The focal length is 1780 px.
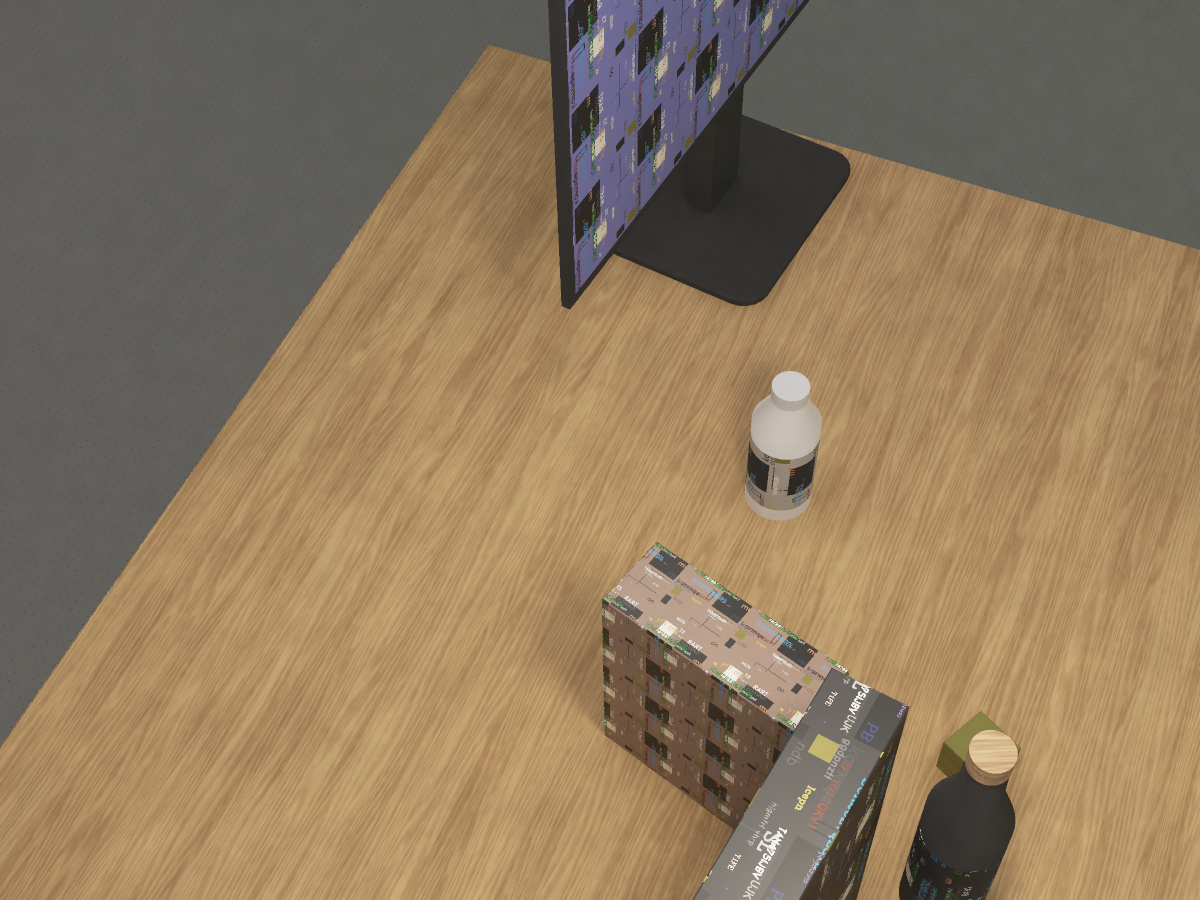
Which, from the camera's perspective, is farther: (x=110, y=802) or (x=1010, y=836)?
(x=110, y=802)

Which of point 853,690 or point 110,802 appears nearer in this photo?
point 853,690

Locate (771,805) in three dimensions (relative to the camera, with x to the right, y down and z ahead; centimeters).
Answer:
(9.7, 20.2, 100.8)

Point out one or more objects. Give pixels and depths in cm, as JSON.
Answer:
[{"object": "monitor", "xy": [648, 125], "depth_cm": 141.4}, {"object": "box", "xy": [702, 681], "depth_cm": 118.8}]

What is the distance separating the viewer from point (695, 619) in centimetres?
119.8

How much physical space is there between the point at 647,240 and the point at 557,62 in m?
0.452

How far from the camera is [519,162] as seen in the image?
5.703 feet

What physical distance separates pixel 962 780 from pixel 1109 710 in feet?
0.979

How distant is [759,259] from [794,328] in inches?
3.19

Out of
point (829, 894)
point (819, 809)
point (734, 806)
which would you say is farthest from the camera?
point (734, 806)

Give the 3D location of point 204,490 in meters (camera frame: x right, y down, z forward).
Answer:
(-0.337, 0.034, 1.511)

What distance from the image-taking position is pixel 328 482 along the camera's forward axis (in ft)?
4.970

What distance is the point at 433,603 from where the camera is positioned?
1443 millimetres

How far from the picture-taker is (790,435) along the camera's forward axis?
4.590 feet

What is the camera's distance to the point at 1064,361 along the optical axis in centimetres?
158.3

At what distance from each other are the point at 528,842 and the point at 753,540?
1.056ft

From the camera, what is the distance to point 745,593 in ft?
4.740

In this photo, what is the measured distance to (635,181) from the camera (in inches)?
56.70
